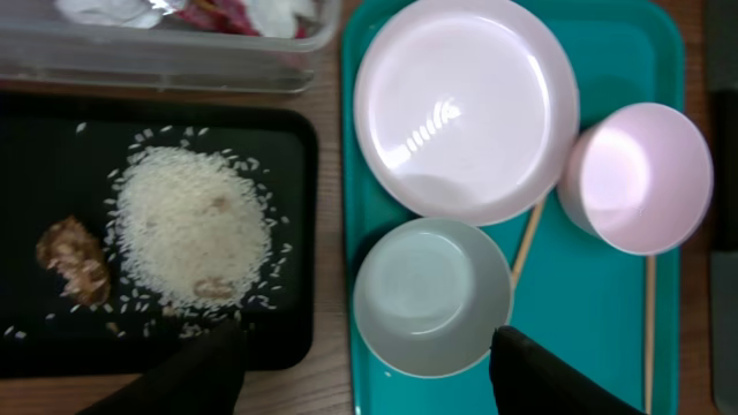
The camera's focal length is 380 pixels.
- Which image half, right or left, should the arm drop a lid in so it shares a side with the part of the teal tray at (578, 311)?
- right
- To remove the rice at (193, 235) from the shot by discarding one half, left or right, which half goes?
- left
